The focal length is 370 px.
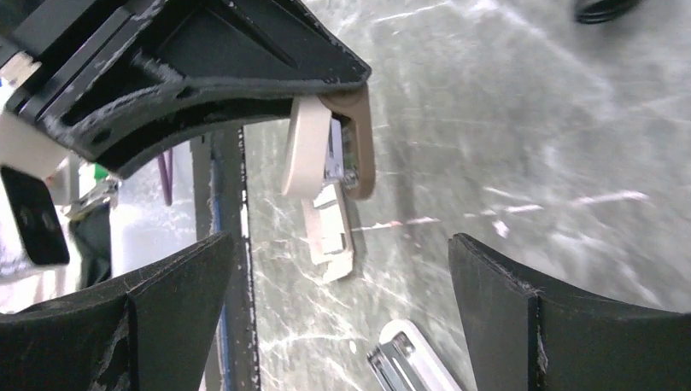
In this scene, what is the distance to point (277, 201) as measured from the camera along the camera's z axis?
1.119 ft

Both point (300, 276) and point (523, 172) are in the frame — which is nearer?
point (523, 172)

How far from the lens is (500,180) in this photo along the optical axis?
0.192 m

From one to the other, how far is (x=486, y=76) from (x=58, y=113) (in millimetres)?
188

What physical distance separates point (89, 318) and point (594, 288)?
0.602 ft

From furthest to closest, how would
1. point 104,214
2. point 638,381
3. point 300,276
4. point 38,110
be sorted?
1. point 104,214
2. point 300,276
3. point 38,110
4. point 638,381

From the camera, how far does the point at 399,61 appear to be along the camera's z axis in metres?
0.241

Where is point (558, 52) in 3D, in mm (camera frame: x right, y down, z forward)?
(101, -68, 172)

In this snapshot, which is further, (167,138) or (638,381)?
(167,138)

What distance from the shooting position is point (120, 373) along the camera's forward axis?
0.257ft

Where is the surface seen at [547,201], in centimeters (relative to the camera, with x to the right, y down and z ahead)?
(9.7, 0.3, 17.5)

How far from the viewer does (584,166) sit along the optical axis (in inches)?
6.44

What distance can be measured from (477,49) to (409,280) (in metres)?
0.141

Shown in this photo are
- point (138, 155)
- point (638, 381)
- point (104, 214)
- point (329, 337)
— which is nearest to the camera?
point (638, 381)

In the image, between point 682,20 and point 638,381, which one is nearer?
point 638,381

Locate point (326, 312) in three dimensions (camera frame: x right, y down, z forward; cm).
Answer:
(-1.4, 9.1, 29.0)

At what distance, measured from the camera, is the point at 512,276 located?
0.301 ft

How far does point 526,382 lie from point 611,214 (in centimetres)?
11.1

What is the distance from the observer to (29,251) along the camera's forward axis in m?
0.137

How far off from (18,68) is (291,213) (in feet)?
0.737

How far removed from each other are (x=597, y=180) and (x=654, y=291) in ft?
0.163

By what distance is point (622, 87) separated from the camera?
0.503 ft

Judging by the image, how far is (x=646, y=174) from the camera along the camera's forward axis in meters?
0.147
